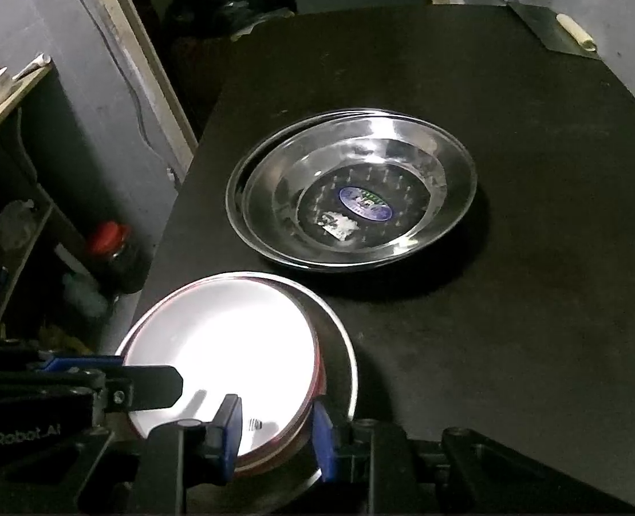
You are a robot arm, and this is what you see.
Quick check: how far is the point at (373,195) from the point at (31,126)? In cm, please. Format: JSON
Answer: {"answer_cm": 116.5}
Quick check: how far is the point at (101,216) from the point at (82,396)? In cm, please. Format: JSON
Answer: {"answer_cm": 139.0}
Quick check: how far is the point at (130,452) from the point at (66,294)? In cm, please. Format: JSON
Answer: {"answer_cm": 130.8}
What's the camera depth reading for the point at (31,126)? In cm, please. Format: JSON
Answer: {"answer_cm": 100.0}
How far from the camera would you say the point at (373,195) is? In cm, please. Format: JSON
Answer: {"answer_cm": 30.6}
